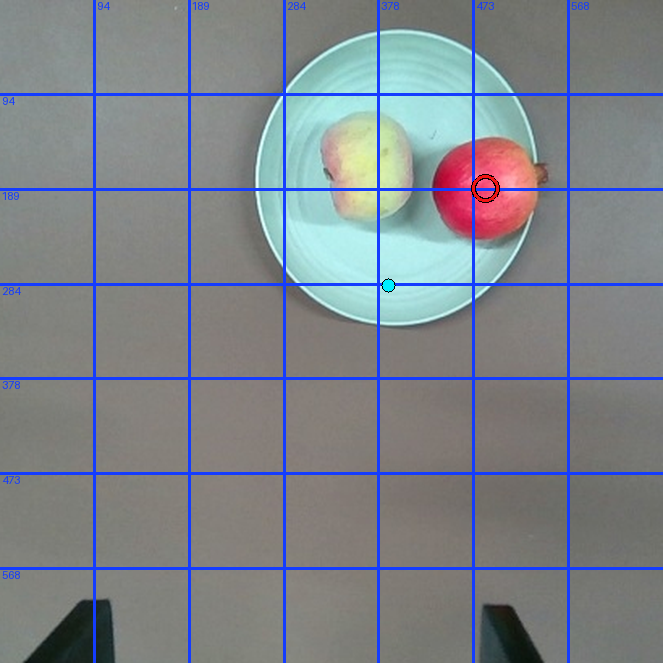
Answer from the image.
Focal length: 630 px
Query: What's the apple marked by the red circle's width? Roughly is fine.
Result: Around 8 cm, I'd say.
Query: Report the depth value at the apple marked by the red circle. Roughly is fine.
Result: 45 cm, roughly.
